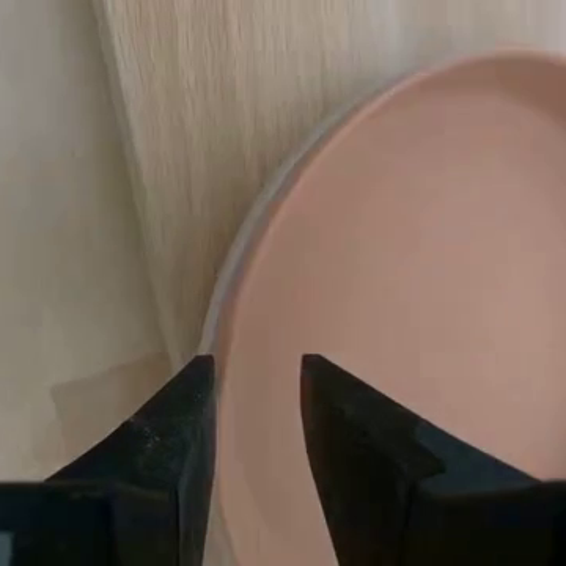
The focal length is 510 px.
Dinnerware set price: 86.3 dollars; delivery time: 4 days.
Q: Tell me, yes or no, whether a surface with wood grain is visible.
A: Yes, wood grain is visible.
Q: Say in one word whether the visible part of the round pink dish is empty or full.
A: Empty
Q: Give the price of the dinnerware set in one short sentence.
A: The dinnerware set costs 86.3 dollars.
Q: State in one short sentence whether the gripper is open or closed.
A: The gripper is open.
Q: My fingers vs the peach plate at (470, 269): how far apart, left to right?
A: right by 3.1 inches
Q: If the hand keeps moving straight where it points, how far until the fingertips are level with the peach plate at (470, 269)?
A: 3.0 inches
